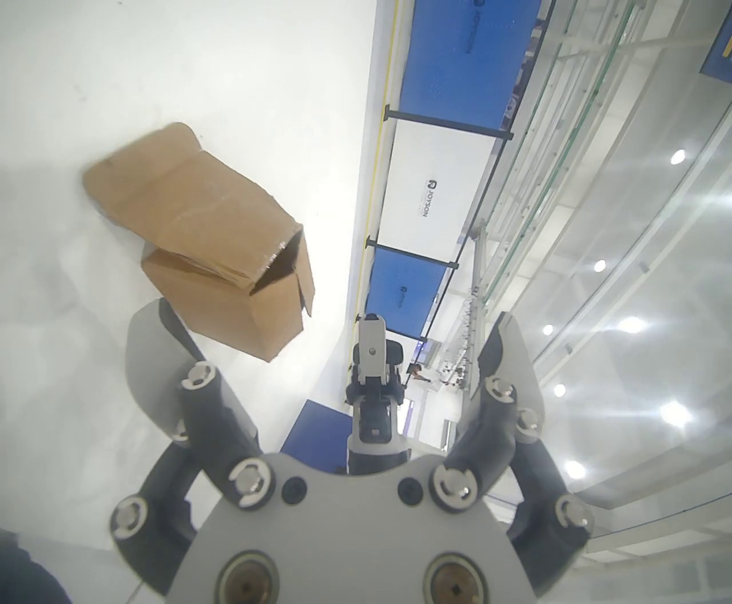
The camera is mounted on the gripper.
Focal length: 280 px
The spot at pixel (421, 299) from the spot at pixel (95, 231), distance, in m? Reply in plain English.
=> The real-world distance between the spot at pixel (421, 299) and the spot at pixel (95, 231) is approximately 3.7 m.
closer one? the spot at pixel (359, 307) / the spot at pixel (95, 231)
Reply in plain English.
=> Comparing the spot at pixel (359, 307) and the spot at pixel (95, 231), the smaller distance from the camera belongs to the spot at pixel (95, 231).
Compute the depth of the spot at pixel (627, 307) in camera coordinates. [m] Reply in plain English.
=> The camera sees the spot at pixel (627, 307) at a depth of 3.8 m.
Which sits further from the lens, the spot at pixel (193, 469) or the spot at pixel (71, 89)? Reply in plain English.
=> Between the spot at pixel (71, 89) and the spot at pixel (193, 469), the more distant from the lens is the spot at pixel (71, 89).
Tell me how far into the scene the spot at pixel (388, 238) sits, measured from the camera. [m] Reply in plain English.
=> Seen from the camera, the spot at pixel (388, 238) lies at a depth of 3.4 m.
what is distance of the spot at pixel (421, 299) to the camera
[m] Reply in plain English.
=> The spot at pixel (421, 299) appears at a camera distance of 3.7 m.
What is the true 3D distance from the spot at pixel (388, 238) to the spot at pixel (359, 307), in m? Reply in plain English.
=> The segment joining the spot at pixel (388, 238) and the spot at pixel (359, 307) has a length of 1.3 m.
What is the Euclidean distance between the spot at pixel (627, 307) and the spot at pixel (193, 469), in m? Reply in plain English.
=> The Euclidean distance from the spot at pixel (627, 307) to the spot at pixel (193, 469) measures 5.5 m.
